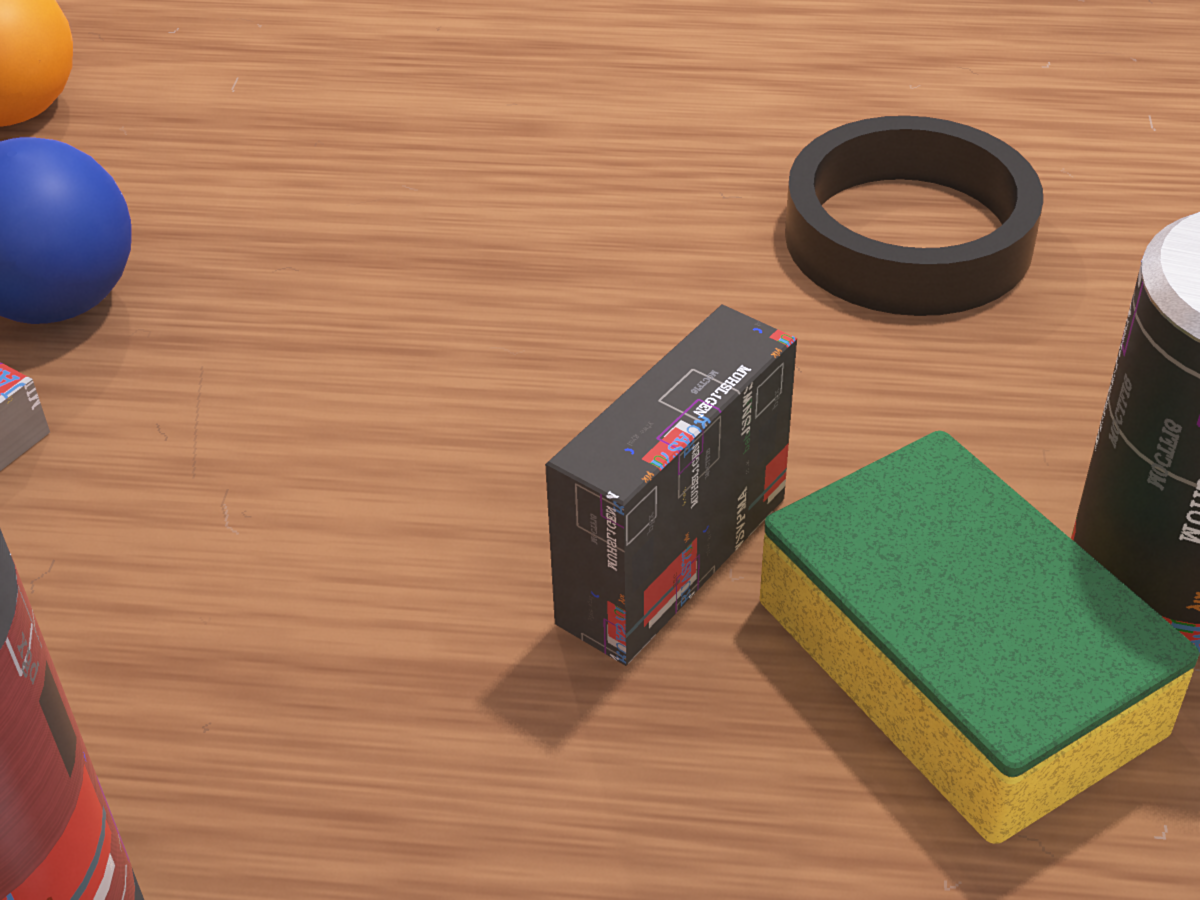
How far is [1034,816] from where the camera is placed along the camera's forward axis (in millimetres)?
464

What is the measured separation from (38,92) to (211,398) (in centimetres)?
19.0

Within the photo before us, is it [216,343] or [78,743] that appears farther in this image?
[216,343]

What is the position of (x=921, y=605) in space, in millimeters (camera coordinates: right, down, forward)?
(90, 43, 476)

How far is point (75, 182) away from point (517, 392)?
6.71 inches

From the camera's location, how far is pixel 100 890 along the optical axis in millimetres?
386

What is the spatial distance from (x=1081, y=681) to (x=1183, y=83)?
0.373 m

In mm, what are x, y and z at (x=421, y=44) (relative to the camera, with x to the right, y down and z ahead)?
(-80, -182, 766)

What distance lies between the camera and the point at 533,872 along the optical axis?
461mm

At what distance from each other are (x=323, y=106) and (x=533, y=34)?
0.105 metres

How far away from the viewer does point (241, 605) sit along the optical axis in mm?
531

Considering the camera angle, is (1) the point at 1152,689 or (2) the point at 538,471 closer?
(1) the point at 1152,689

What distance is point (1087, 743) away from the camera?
1.489 ft

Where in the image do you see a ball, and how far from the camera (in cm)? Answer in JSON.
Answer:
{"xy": [57, 231], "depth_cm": 58.8}

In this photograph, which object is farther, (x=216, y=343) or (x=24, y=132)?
(x=24, y=132)

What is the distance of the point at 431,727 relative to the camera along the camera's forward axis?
49.6 cm

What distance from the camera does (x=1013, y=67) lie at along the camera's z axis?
743 millimetres

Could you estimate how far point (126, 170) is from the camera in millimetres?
700
